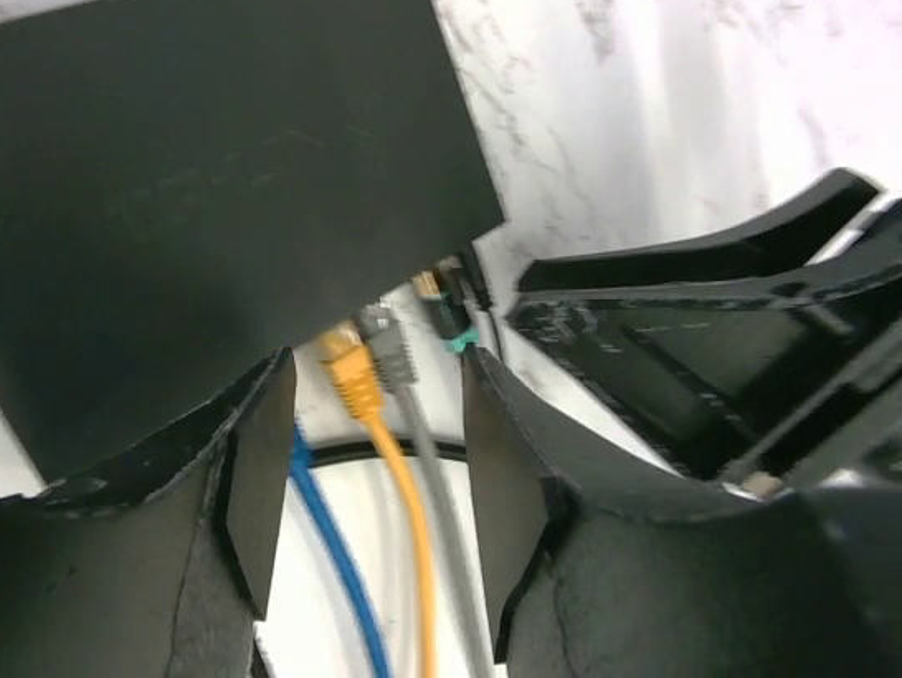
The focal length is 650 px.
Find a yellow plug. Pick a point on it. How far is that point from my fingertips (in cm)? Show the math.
Where the fingertips would meet: at (375, 364), depth ~ 14.9 cm
Yellow plug: at (346, 356), depth ~ 19.7 cm
Ahead = object depth - fingertip depth = 19.7 - 14.9 = 4.8 cm
Right of the fingertips ~ -0.9 cm
Down from the fingertips ~ 0.3 cm
Distance = sqrt(ahead**2 + right**2 + down**2) = sqrt(4.8**2 + (-0.9)**2 + 0.3**2) = 4.9 cm
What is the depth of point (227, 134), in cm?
16.7
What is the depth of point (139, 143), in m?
0.156
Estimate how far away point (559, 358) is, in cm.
21.4
